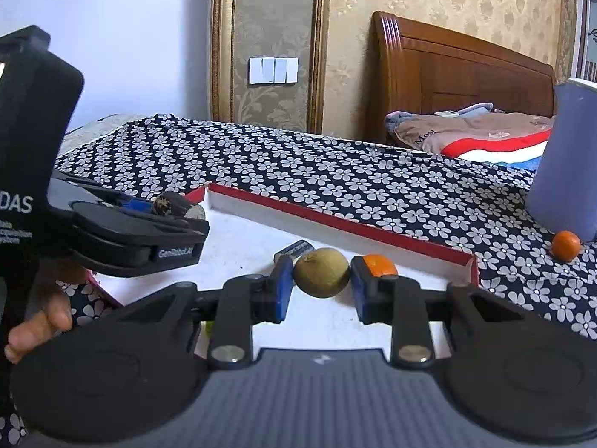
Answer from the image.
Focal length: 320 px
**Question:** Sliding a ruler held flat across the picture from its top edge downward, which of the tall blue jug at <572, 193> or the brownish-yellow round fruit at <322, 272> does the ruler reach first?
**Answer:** The tall blue jug

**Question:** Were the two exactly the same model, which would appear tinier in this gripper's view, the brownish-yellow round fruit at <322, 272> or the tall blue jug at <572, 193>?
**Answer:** The tall blue jug

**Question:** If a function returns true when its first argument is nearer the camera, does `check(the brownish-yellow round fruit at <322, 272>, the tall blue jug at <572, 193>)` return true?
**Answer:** Yes

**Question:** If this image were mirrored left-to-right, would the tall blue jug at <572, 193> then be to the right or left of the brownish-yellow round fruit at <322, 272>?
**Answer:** Left

